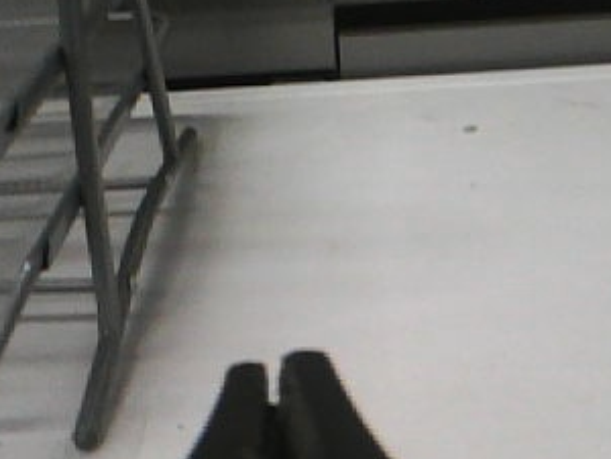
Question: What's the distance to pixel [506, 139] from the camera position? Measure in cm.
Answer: Maybe 59.9 centimetres.

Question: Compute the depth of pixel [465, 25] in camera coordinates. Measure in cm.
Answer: The camera is 67.6 centimetres from pixel [465, 25].

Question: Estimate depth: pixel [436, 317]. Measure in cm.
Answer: Looks like 45.5 centimetres.

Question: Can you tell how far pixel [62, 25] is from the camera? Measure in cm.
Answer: About 40.2 centimetres from the camera.

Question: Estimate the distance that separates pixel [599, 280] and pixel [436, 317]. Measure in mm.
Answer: Around 79 millimetres.

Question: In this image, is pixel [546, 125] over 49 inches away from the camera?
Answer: no

